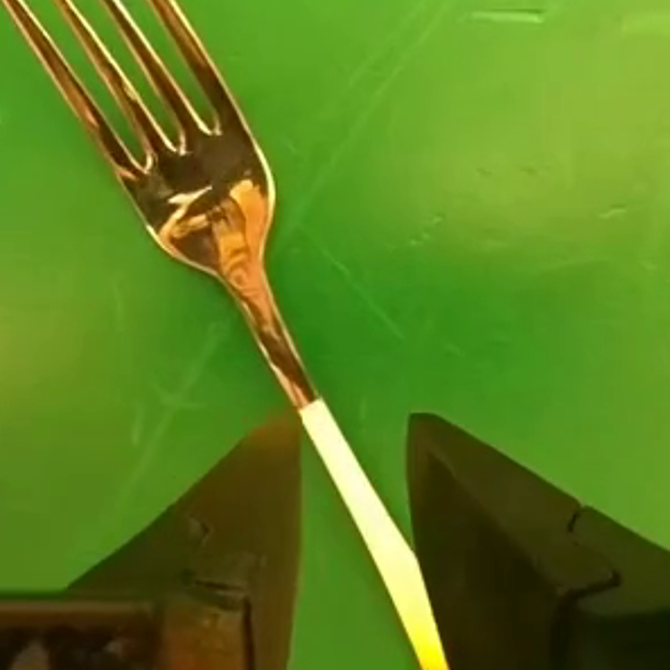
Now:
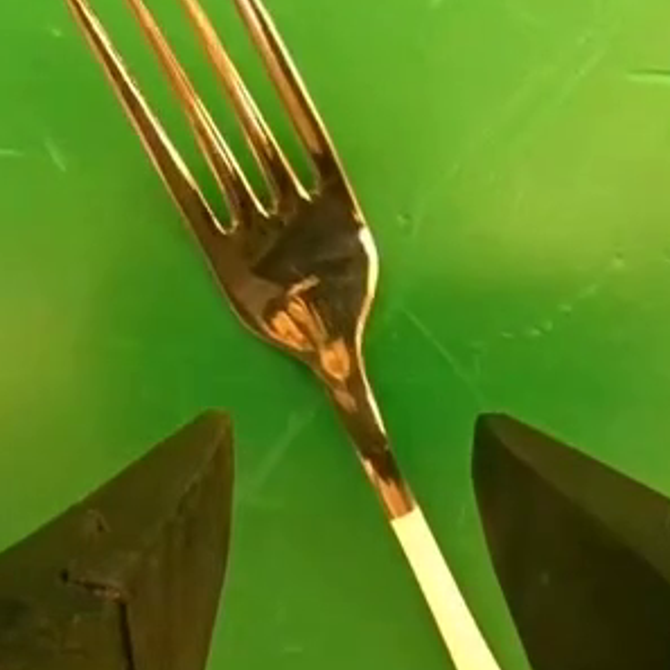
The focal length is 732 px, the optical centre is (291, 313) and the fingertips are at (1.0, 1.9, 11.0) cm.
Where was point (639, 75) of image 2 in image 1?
[490, 13]
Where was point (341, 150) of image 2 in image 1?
[237, 91]
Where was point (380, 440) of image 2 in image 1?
[284, 341]
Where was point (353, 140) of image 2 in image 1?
[245, 83]
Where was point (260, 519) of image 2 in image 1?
[191, 420]
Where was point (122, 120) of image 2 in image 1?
[44, 75]
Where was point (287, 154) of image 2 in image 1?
[189, 97]
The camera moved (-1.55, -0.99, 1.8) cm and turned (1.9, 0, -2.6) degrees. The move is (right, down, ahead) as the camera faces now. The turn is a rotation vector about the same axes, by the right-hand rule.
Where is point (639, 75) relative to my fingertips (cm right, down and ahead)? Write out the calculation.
Match in image 1: (490, 13)
Lens distortion: small
Corrected for the turn = (490, 13) rotated by (-1.9, 0, 2.6) degrees = (500, 50)
Parallax in x = 500 − 639 = -139 px
Pixels from centre = 500 − 291 = 209 px
Depth = (focal length × move right − pixels from centre × move ahead) ÷ parallax = (732 × (-1.55) − 209 × 1.8) ÷ (-139) = (-1134.6 − 376.2) ÷ (-139) = -1510.8 ÷ (-139) = 10.9 cm
Right of the camera = (x − centre x) × depth ÷ focal length = (639 − 291) × 10.9 ÷ 732 = 5.2 cm
Down from the camera = (y − centre y) × depth ÷ focal length = (75 − 313) × 10.9 ÷ 732 = -3.5 cm
From the fingertips = (right, down, depth) − fingertips = (5.2, -3.5, 10.9) − (1.0, 1.9, 11.0) = (4.2, -5.4, -0.1) cm
Between the fingers? no
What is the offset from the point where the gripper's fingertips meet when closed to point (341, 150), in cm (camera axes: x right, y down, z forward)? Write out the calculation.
Match in image 1: (237, 91)
Lens distortion: small
Corrected for the turn = (237, 91) rotated by (-1.9, 0, 2.6) degrees = (247, 115)
Parallax in x = 247 − 341 = -94 px
Pixels from centre = 247 − 291 = -44 px
Depth = (focal length × move right − pixels from centre × move ahead) ÷ parallax = (732 × (-1.55) − (-44) × 1.8) ÷ (-94) = (-1134.6 − (-79.2)) ÷ (-94) = -1055.4 ÷ (-94) = 11.2 cm
Right of the camera = (x − centre x) × depth ÷ focal length = (341 − 291) × 11.2 ÷ 732 = 0.8 cm
Down from the camera = (y − centre y) × depth ÷ focal length = (150 − 313) × 11.2 ÷ 732 = -2.5 cm
From the fingertips = (right, down, depth) − fingertips = (0.8, -2.5, 11.2) − (1.0, 1.9, 11.0) = (-0.2, -4.4, 0.2) cm
Between the fingers? no
